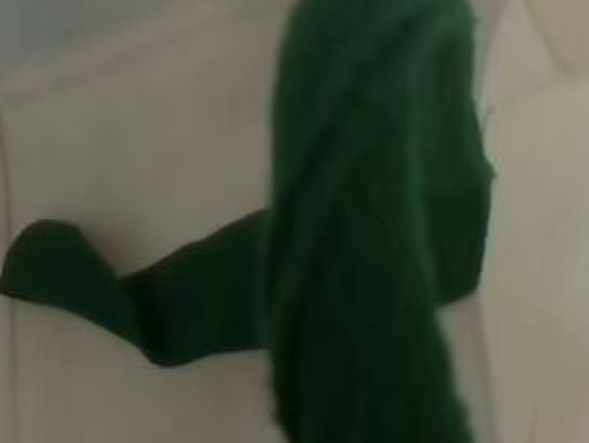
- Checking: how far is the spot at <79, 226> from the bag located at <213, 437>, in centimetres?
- The segment joining the spot at <79, 226> and the bag located at <213, 437> has a length of 9.1 centimetres.
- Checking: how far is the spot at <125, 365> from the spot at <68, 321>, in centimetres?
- The segment joining the spot at <125, 365> and the spot at <68, 321> has a length of 2.7 centimetres.
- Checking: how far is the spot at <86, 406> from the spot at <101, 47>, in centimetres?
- The segment joining the spot at <86, 406> and the spot at <101, 47> has a length of 13.4 centimetres.
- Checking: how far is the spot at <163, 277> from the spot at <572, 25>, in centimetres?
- The segment joining the spot at <163, 277> and the spot at <572, 25> has a length of 17.5 centimetres.
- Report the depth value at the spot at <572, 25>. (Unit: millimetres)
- Looking through the camera, the spot at <572, 25> is about 486 millimetres away.
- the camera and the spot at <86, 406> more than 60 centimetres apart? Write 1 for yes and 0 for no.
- 0
